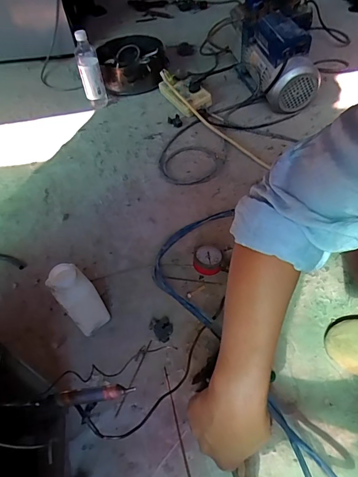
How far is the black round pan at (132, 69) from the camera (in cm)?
121.3
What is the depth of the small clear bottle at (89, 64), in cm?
108.8
